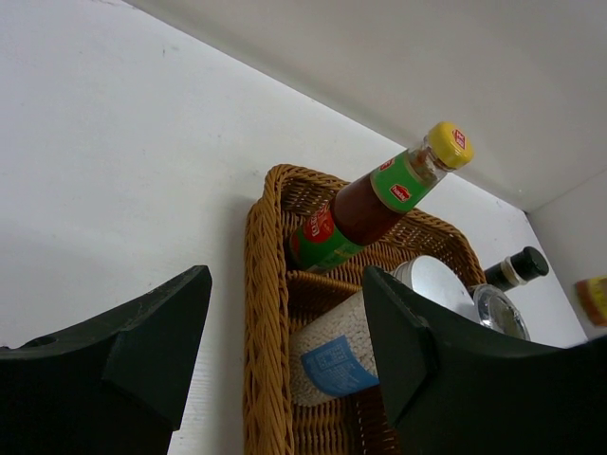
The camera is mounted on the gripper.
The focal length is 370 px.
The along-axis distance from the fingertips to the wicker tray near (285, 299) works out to 0.054m.
